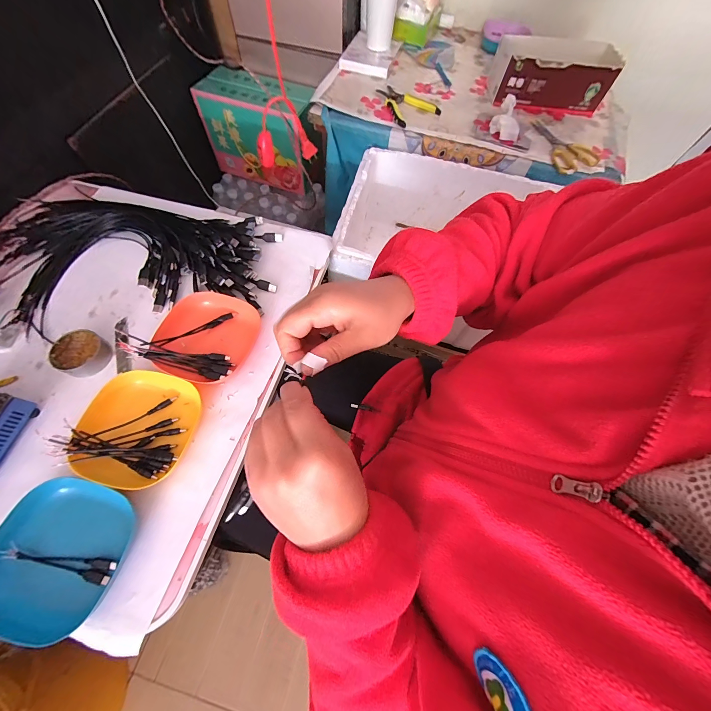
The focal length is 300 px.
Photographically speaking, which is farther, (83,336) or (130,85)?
(130,85)

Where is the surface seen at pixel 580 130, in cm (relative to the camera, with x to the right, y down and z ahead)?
(53.8, -53.7, 71.9)

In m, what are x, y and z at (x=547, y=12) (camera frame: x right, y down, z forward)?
(0.582, -1.042, 0.914)

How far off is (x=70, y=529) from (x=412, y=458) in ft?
1.319

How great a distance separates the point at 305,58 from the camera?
0.804 metres

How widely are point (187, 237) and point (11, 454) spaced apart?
0.381m

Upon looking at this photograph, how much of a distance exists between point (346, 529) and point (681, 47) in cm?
172.1

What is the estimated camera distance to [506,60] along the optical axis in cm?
66.8

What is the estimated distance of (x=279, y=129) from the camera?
833 mm

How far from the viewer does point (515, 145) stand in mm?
676

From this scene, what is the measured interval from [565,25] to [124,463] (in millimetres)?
1559

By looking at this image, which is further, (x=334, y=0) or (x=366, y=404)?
(x=334, y=0)

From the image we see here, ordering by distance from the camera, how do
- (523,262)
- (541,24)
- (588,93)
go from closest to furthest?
(523,262) → (588,93) → (541,24)

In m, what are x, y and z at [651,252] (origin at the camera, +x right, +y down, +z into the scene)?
(0.187, -0.065, 0.190)

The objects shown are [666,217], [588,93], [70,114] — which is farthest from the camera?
[588,93]

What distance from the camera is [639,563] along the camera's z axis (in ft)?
0.456

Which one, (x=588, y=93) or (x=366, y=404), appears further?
(x=588, y=93)

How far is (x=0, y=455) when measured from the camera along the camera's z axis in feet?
1.215

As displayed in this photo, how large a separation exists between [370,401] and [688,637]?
14.45 inches

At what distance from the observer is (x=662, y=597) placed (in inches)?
4.98

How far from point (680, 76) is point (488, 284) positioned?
1.539 metres

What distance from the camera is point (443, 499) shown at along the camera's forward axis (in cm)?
24.0

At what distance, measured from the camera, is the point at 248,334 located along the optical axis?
464mm
